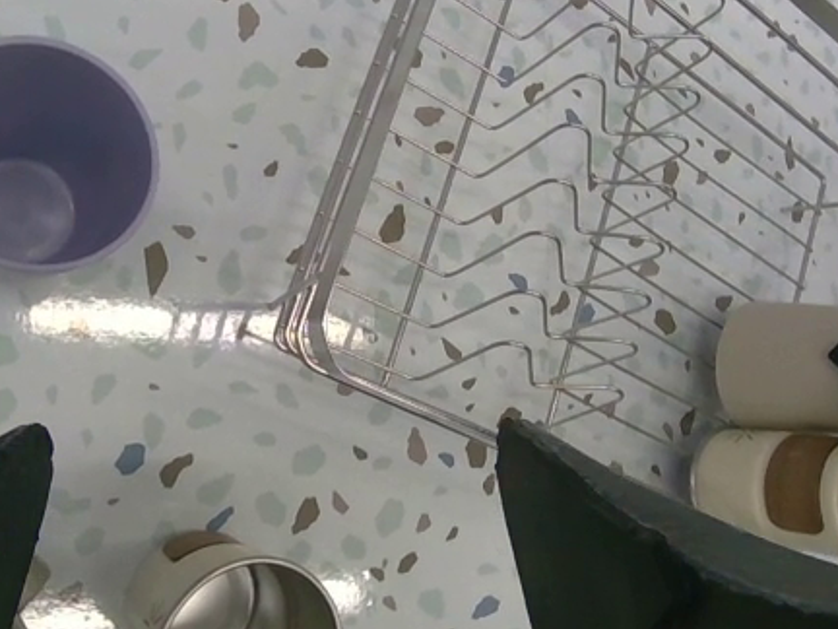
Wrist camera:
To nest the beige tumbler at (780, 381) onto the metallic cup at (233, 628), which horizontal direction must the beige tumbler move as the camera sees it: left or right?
Left
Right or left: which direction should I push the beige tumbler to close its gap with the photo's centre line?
Left
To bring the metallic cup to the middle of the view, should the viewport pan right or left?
Left
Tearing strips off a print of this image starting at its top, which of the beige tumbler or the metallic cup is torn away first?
The beige tumbler
